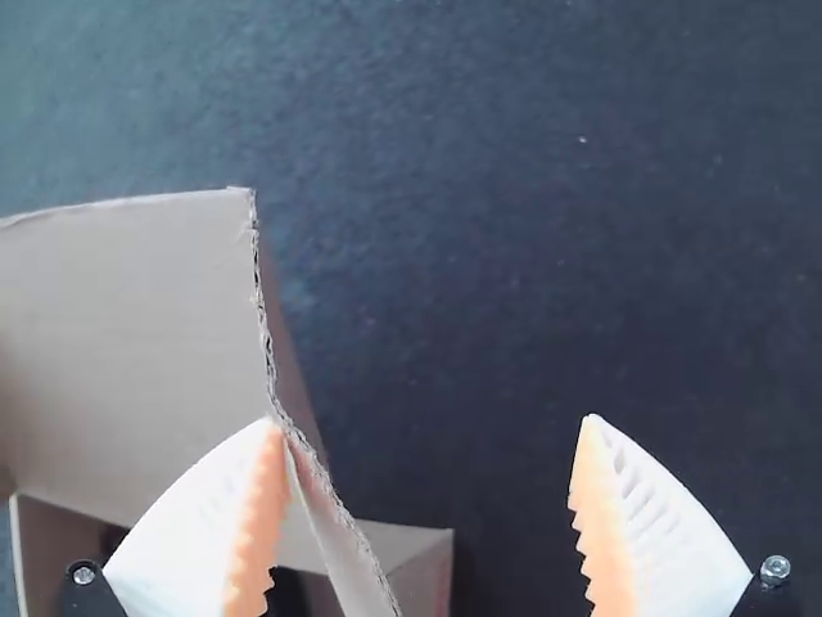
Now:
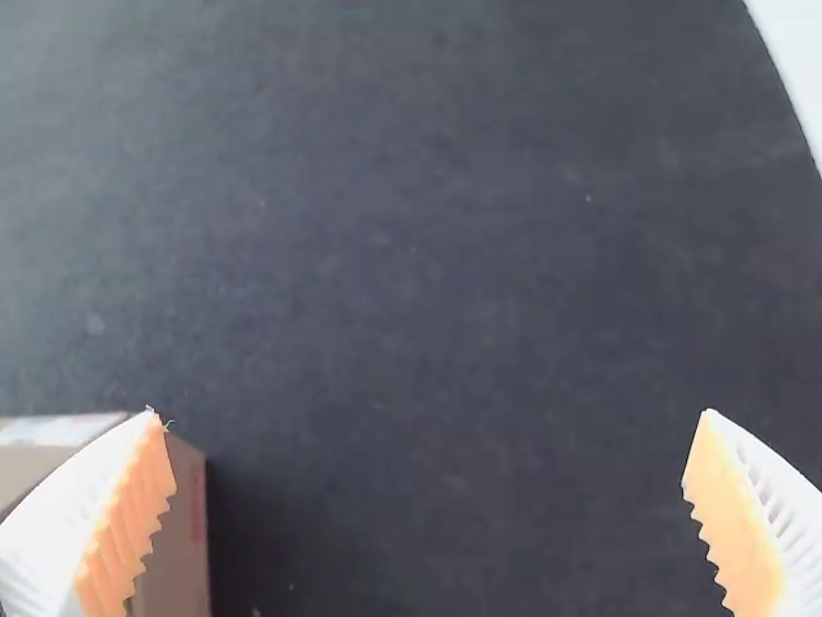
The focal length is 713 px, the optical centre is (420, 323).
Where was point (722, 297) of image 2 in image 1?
out of view
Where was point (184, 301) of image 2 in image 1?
[451, 286]
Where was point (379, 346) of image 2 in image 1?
[739, 424]
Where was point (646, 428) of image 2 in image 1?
out of view
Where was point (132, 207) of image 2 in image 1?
[362, 104]
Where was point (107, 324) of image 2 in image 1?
[316, 300]
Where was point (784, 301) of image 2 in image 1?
out of view
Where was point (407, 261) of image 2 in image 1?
[792, 296]
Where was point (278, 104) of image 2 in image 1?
out of view
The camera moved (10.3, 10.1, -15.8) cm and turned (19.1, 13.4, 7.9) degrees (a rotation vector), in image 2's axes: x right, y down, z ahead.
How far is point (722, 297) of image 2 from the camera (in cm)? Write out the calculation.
Match in image 1: out of view, so can't triangulate
Depth ~ 40.7 cm
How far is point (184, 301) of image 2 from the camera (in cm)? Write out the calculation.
Match in image 1: (451, 286)
Lens distortion: too large to triangulate
Depth ~ 44.2 cm
